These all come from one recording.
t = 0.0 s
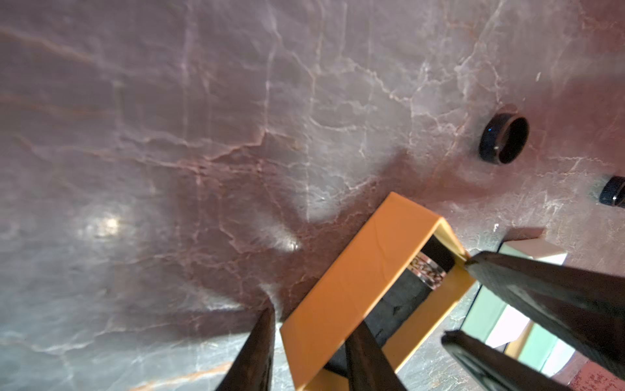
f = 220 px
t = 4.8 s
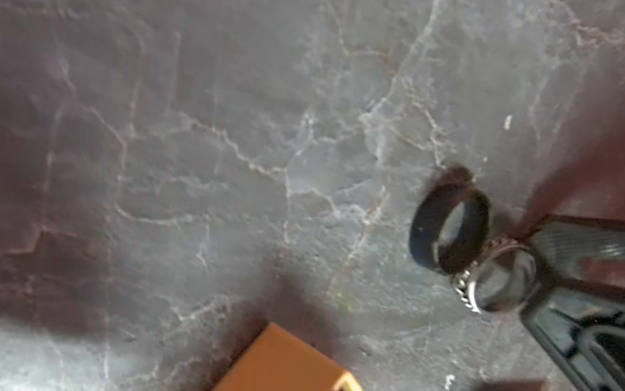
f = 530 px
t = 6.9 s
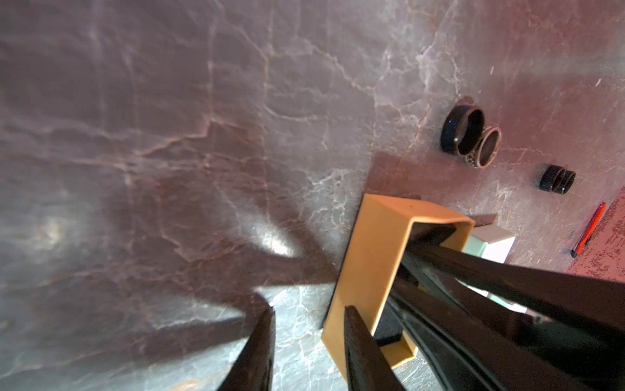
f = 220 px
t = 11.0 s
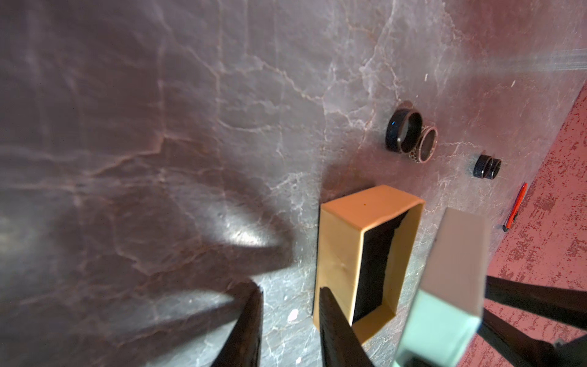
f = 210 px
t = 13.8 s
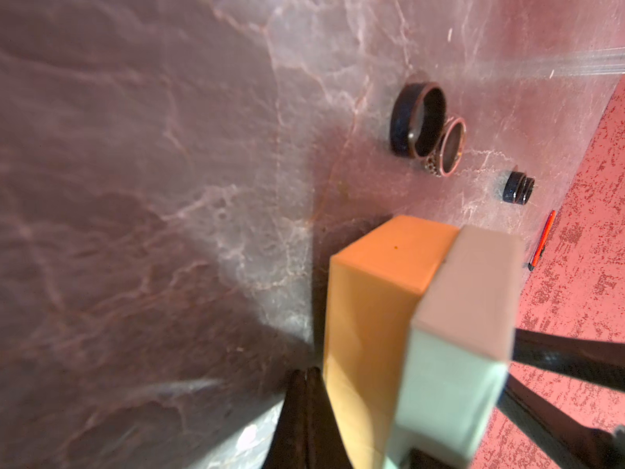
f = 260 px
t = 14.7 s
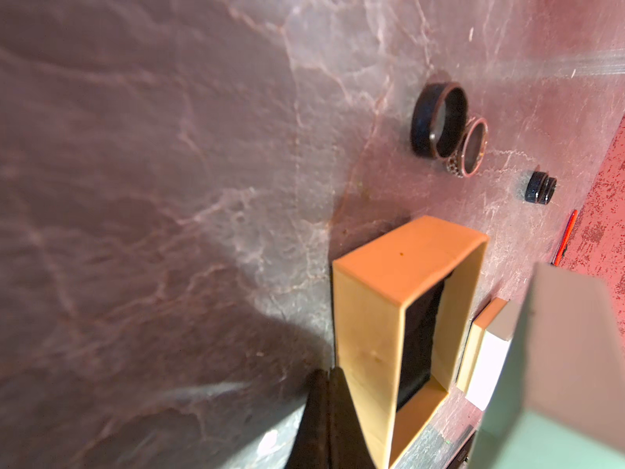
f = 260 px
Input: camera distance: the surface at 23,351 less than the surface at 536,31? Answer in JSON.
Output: {"estimate": true}
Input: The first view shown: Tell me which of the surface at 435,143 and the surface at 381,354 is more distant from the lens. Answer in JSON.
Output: {"estimate": "surface at 435,143"}
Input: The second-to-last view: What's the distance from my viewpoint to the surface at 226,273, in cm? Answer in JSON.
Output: {"estimate_cm": 6}
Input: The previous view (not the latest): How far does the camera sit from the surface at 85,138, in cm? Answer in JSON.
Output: {"estimate_cm": 4}
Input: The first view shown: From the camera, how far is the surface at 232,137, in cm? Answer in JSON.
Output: {"estimate_cm": 7}
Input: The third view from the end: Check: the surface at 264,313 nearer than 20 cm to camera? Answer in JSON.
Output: {"estimate": true}
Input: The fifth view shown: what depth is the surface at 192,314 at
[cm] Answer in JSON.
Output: {"estimate_cm": 6}
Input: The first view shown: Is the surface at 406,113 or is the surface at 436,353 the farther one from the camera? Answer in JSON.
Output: {"estimate": "surface at 436,353"}
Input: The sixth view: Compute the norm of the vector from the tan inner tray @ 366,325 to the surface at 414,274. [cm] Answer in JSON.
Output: {"estimate_cm": 2}
